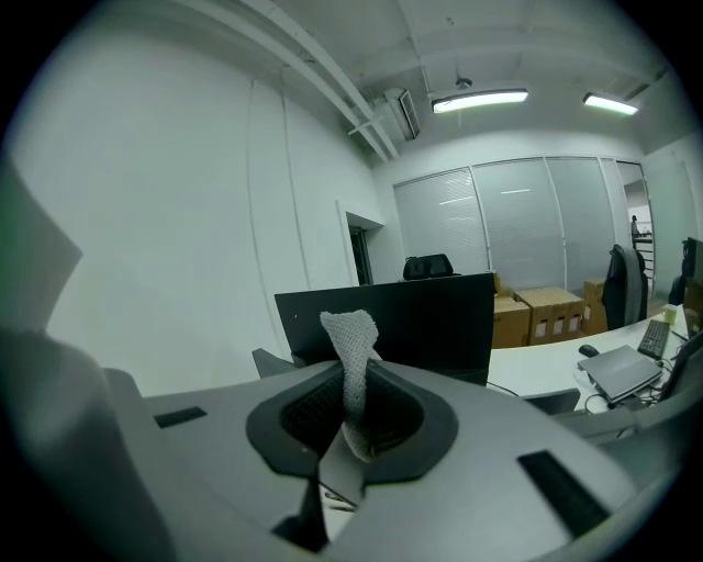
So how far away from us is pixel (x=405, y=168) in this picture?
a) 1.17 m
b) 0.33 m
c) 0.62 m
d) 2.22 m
d
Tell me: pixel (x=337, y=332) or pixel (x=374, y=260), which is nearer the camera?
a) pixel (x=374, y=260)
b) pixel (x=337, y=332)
b
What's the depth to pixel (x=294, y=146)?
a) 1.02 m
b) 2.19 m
a
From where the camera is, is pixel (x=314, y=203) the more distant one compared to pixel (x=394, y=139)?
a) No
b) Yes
a
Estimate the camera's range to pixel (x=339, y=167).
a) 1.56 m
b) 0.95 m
a
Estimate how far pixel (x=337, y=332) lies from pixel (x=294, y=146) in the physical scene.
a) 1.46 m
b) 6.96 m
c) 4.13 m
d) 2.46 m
a
